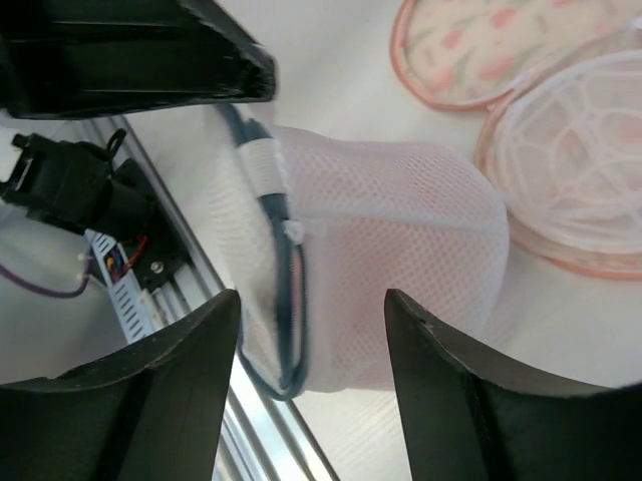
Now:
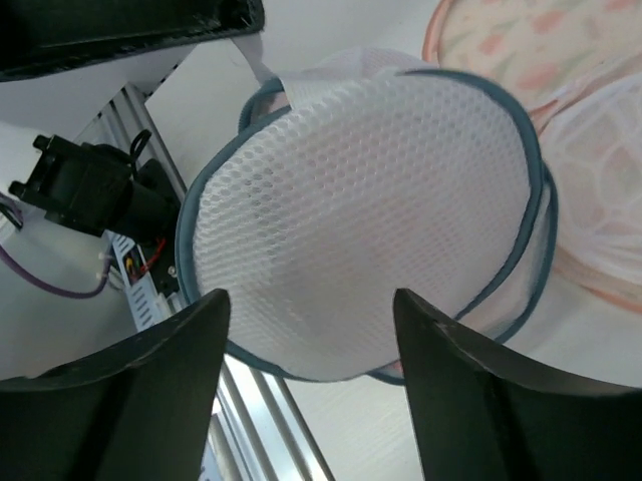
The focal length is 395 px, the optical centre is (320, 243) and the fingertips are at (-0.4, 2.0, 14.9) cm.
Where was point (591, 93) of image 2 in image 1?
[543, 82]
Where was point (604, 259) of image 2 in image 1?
[559, 230]
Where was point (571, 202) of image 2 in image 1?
[529, 182]
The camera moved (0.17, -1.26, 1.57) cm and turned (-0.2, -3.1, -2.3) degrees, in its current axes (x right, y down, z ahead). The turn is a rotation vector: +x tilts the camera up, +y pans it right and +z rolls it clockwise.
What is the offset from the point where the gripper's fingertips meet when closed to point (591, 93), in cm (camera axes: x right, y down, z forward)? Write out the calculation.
Match in image 1: (543, 82)
Lens distortion: small
Without the rotation = (543, 82) rotated by (0.2, 3.1, 2.3) degrees = (579, 85)
Disparity in x = 579 − 591 = -12 px
Pixels from centre = 579 − 320 = 259 px
Depth = (focal length × move right − pixels from centre × move ahead) / disparity = (395 × 0.17 − 259 × 1.57) / (-12) = (67.15 − 406.63) / (-12) = -339.48 / (-12) = 28.3 cm
Right of the camera ≈ 19.7 cm
Down from the camera ≈ -11.0 cm
Offset = (right, down, depth) − fingertips = (19.7, -11.0, 28.3) − (-0.4, 2.0, 14.9) = (20.1, -13.0, 13.4) cm
If I closed now, would that point be between the fingertips? no
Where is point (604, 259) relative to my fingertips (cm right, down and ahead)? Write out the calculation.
Match in image 1: (559, 230)
Lens distortion: small
Without the rotation = (559, 230) rotated by (0.2, 3.1, 2.3) degrees = (590, 239)
Disparity in y = 239 − 259 = -20 px
Pixels from centre = 239 − 243 = -4 px
Depth = (focal length × move down − pixels from centre × move ahead) / disparity = (395 × (-1.26) − (-4) × 1.57) / (-20) = (-497.7 − (-6.28)) / (-20) = -491.42 / (-20) = 24.6 cm
Right of the camera ≈ 17.9 cm
Down from the camera ≈ 1.0 cm
Offset = (right, down, depth) − fingertips = (17.9, 1.0, 24.6) − (-0.4, 2.0, 14.9) = (18.3, -1.0, 9.7) cm
If I closed now, would that point be between the fingertips? no
